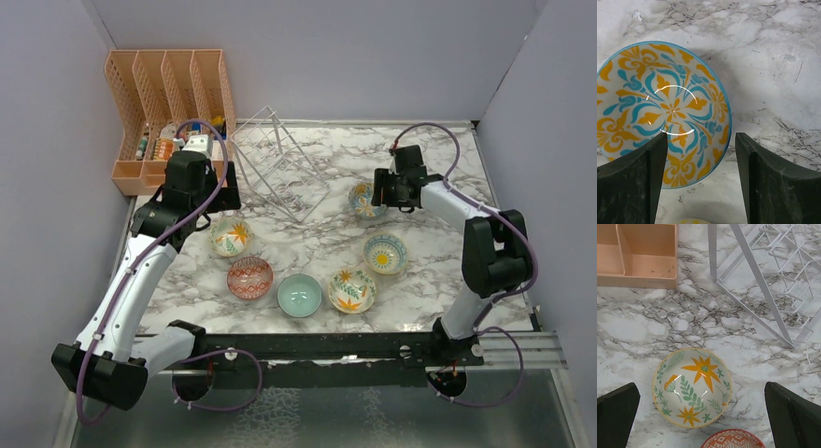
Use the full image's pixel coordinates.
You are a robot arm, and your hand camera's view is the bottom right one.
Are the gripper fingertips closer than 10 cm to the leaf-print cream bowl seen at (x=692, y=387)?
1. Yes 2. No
2
